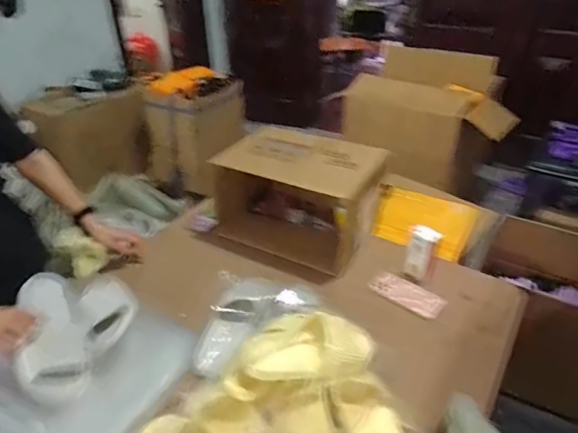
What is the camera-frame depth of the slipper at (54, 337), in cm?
84.7
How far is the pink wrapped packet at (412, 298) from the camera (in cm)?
102.1
